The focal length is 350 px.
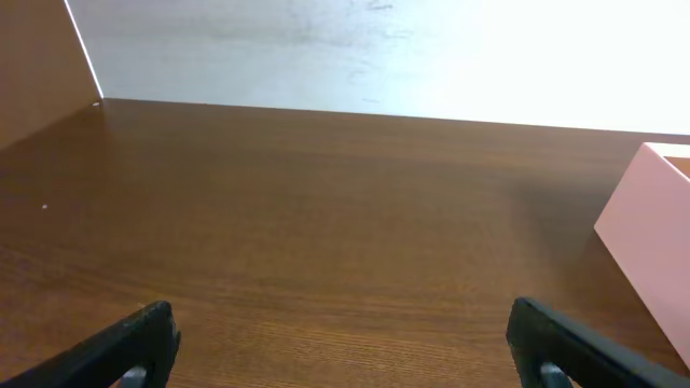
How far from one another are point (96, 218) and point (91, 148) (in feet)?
0.614

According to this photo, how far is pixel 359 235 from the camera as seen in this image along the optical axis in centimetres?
36.4

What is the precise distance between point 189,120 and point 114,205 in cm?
23.9

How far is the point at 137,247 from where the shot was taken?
344 mm

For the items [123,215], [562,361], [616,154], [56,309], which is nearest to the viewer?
[562,361]

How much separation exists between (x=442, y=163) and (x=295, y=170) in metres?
0.202

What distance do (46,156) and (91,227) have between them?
0.210 metres

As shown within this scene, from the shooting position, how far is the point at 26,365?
0.808 ft

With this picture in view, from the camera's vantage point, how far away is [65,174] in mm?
450

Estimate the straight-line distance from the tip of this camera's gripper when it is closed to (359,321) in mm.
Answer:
198

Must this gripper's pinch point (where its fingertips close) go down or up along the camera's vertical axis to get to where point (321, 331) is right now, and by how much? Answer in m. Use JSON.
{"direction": "down", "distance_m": 0.073}

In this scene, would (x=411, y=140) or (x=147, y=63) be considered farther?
(x=147, y=63)

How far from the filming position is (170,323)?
94 mm

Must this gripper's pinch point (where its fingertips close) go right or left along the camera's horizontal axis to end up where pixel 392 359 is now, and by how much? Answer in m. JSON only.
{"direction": "right", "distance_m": 0.034}

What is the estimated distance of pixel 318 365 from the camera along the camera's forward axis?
0.251 m

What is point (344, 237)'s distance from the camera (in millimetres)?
361

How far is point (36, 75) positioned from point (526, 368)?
2.437ft

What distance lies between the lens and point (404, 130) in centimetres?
57.0

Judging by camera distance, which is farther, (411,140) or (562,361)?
(411,140)

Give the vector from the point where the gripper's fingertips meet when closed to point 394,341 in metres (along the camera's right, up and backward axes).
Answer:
(0.036, -0.078, -0.172)

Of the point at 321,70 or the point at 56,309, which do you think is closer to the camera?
the point at 56,309

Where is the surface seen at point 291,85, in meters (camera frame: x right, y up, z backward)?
(-0.099, 0.192, -0.614)

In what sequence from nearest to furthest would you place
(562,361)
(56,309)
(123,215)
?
(562,361) < (56,309) < (123,215)

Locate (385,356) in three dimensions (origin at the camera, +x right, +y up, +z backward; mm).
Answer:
(28, -119, -258)

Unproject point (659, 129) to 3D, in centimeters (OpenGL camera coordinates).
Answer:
(51.3, 10.7, -57.1)

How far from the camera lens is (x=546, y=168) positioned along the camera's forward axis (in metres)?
0.481

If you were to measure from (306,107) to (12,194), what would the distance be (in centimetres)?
42.3
